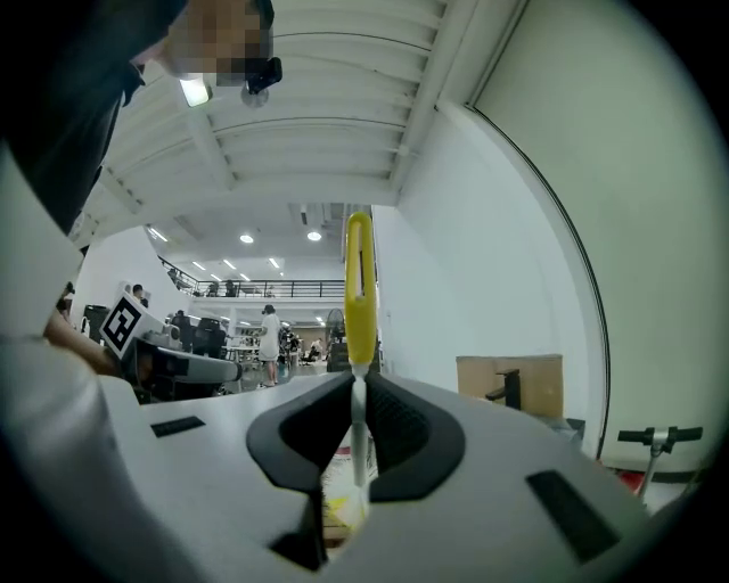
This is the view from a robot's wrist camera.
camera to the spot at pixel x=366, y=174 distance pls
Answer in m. Approx. 1.765 meters
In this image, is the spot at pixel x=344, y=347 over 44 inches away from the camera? Yes
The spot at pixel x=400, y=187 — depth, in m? Approx. 1.749 meters
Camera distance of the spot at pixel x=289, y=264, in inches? Approx. 220.1 inches
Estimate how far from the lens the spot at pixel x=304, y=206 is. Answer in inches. Approx. 188.0 inches
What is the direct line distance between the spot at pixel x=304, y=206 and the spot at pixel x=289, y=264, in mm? Approx. 2009 millimeters
